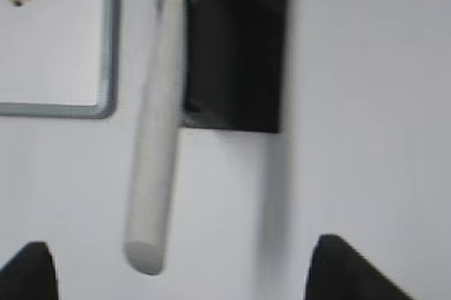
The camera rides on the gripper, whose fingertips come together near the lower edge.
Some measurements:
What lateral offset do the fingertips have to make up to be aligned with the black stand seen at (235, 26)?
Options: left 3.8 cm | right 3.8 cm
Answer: right 3.8 cm
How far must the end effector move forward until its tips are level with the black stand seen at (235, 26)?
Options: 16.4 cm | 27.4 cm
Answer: 27.4 cm
